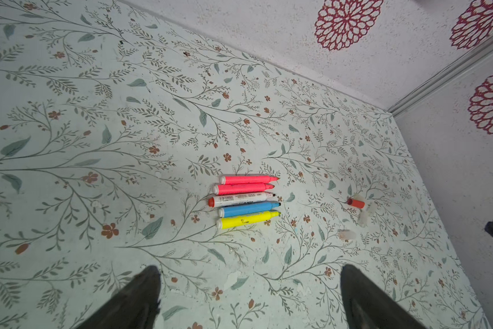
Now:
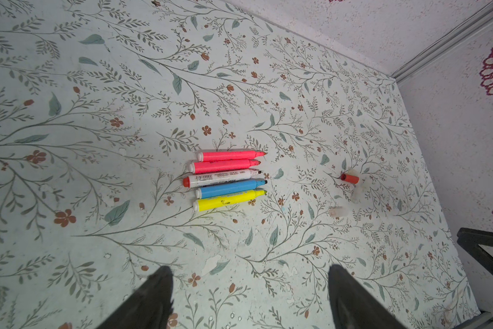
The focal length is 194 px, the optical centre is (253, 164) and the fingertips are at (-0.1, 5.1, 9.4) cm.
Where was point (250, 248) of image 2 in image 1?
[267, 265]
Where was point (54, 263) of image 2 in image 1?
[99, 270]
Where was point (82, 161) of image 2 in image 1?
[126, 182]
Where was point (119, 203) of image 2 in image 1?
[154, 219]
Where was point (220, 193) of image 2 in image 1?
[239, 213]
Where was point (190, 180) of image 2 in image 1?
[214, 200]
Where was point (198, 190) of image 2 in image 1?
[221, 210]
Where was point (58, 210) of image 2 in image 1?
[104, 223]
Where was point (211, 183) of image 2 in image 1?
[232, 203]
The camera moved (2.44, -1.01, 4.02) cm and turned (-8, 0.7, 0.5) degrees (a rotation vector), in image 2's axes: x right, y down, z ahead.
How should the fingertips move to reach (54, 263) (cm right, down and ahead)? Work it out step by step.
Same point in image 1: (99, 270)
Lens distortion: small
Without the rotation = (99, 270) rotated by (8, -0.7, -0.5) degrees = (106, 239)
Shift in x = 106 − 54 = 52 px
Pixels from centre = 106 − 253 = -147 px
Depth = (focal length × move right − pixels from centre × move ahead) / shift = (194 × 2.44 − (-147) × 4.02) / 52 = (473.36 − (-590.94)) / 52 = 1064.3 / 52 = 20.5 cm
Right of the camera ≈ -21.0 cm
Down from the camera ≈ 9.8 cm
From the fingertips = (right, down, depth) − fingertips = (-21.0, 9.8, 20.5) − (-0.1, 5.1, 9.4) = (-20.9, 4.7, 11.1) cm
Would closing now pinch that exact spot? no
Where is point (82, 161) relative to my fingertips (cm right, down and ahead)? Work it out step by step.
Same point in image 1: (126, 182)
Lens distortion: small
Without the rotation = (126, 182) rotated by (8, -0.7, -0.5) degrees = (123, 156)
Shift in x = 123 − 82 = 41 px
Pixels from centre = 123 − 253 = -130 px
Depth = (focal length × move right − pixels from centre × move ahead) / shift = (194 × 2.44 − (-130) × 4.02) / 41 = (473.36 − (-522.6)) / 41 = 995.96 / 41 = 24.3 cm
Right of the camera = (x − centre x) × depth / focal length = (82 − 253) × 24.3 / 194 = -21.4 cm
Down from the camera = (y − centre y) × depth / focal length = (161 − 164) × 24.3 / 194 = -0.4 cm
From the fingertips = (right, down, depth) − fingertips = (-21.4, -0.4, 24.3) − (-0.1, 5.1, 9.4) = (-21.3, -5.5, 14.9) cm
Would closing now pinch that exact spot? no
